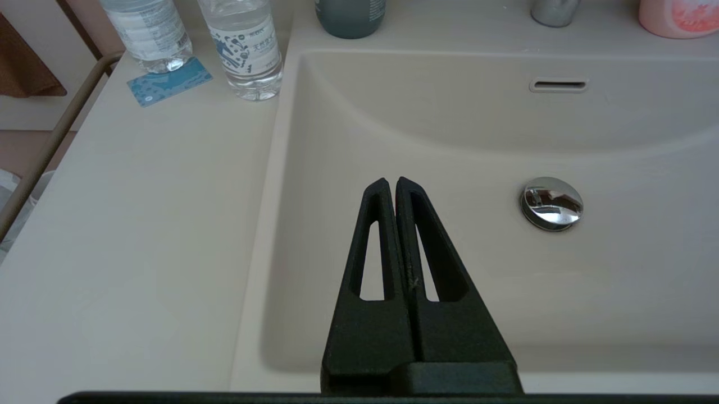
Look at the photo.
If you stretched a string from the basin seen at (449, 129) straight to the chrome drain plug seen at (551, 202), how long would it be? About 15 centimeters, straight-line.
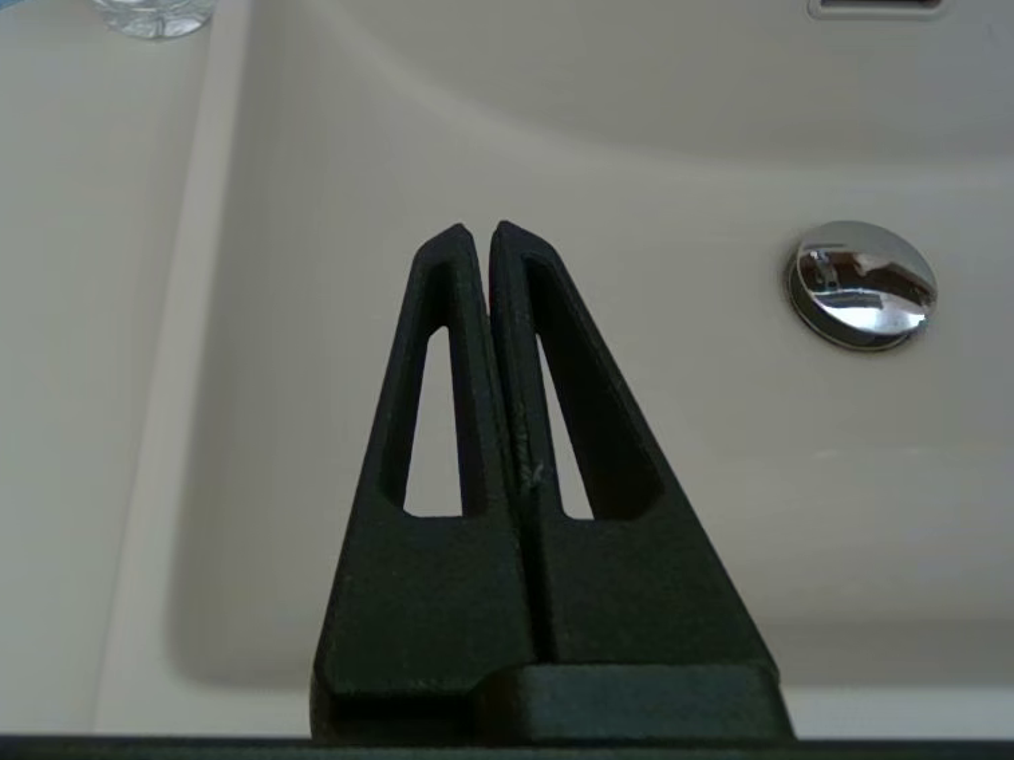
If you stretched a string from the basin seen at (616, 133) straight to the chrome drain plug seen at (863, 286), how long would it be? About 14 centimeters, straight-line.
